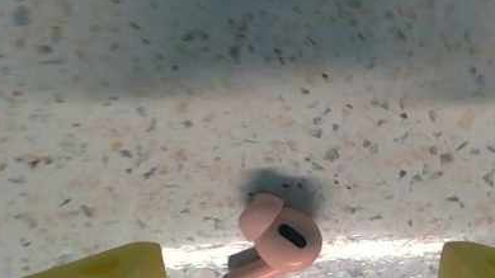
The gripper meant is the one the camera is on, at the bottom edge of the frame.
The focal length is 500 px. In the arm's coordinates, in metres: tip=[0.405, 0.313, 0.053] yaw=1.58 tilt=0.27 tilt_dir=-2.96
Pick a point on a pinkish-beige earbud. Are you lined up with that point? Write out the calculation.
Pinkish-beige earbud: at (287, 239)
Where the gripper would land: (307, 185)
Gap right in the picture ≈ -0.004 m
Gap up in the picture ≈ -0.008 m
Picture right, in the arm's axes = (cos(yaw), sin(yaw)) = (cos(1.58), sin(1.58)) = (-0.009, 1.000)
Picture up, in the arm's axes = (-sin(yaw), cos(yaw)) = (-1.000, -0.009)
Move = gap right × picture right + gap up × picture up = -0.004 × (-0.009, 1.000) + (-0.008) × (-1.000, -0.009) = (0.008, -0.004) m
Goal = tip + move = (0.405, 0.313) + (0.008, -0.004) = (0.413, 0.309) m
Distance to move = √(0.008² + (-0.004)²) = 0.009 m
Lined up (within 0.02 m)? 0.009 < 0.02, so yes
